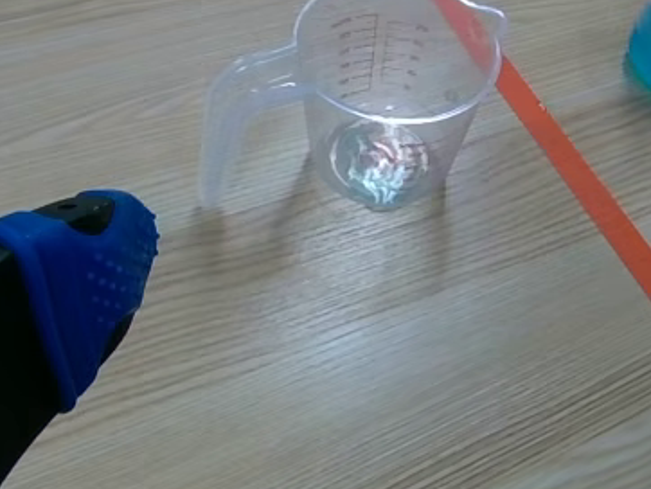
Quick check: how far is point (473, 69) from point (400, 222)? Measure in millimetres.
87

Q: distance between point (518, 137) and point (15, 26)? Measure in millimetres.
303

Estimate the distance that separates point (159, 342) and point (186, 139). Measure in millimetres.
117

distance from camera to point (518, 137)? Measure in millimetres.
399

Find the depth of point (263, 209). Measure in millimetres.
366

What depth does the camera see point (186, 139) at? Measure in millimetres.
386

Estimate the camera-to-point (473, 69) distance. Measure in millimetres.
331

